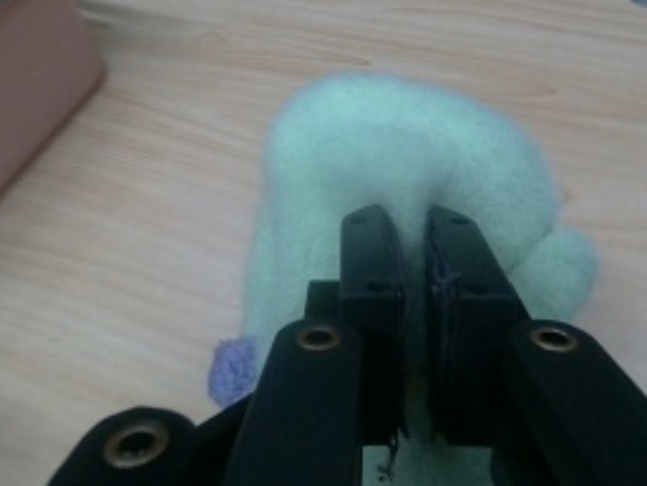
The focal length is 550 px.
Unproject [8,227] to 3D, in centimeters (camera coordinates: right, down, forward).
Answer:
(-15.1, -0.7, 27.0)

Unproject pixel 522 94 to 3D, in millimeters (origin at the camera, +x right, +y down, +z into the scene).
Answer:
(100, -74, 267)

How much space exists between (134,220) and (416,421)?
206 millimetres

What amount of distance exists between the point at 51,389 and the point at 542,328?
0.677 ft

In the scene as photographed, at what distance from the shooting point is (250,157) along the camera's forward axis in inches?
10.69

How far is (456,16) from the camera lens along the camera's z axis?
1.011ft

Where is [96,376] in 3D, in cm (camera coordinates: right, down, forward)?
(-8.8, 5.2, 22.0)

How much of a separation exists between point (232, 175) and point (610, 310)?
6.88 inches

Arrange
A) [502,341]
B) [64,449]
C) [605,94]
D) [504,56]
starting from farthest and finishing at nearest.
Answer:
[504,56], [605,94], [64,449], [502,341]

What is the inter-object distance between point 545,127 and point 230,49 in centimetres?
18.3

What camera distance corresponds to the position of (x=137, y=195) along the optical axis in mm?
269

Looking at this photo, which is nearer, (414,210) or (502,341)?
(502,341)

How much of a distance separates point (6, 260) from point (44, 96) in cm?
8.7

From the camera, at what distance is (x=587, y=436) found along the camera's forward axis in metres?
0.052

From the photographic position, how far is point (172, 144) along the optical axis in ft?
0.932

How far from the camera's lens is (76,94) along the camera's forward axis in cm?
30.6

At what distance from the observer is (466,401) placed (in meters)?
0.076

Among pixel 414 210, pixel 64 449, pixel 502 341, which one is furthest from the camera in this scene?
pixel 64 449

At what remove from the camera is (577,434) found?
52mm

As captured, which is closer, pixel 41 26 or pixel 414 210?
pixel 414 210

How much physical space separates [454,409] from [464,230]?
3.1 cm

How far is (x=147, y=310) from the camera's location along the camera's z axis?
23.2cm
